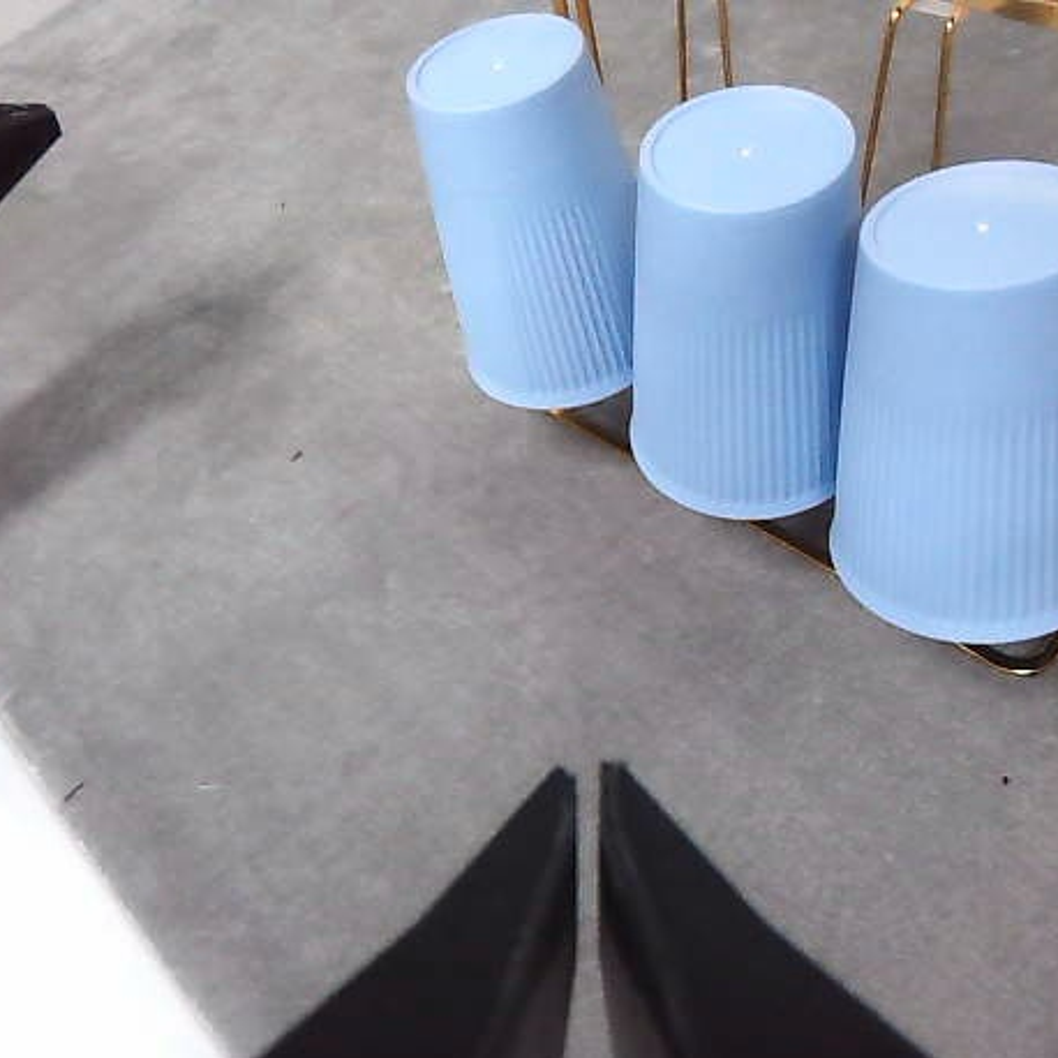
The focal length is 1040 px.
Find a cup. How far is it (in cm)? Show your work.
Location: (975, 532)
Endpoints: (979, 162), (979, 643)
Size in pixels = 643 - 162 = 481 px
Actual size ≈ 12.6 cm
Distance from the camera = focal length × actual size / size in pixels = 1040 × 12.6 / 481 = 27.2 cm
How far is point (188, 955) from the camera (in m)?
0.33
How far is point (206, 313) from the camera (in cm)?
51.3
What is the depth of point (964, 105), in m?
0.49
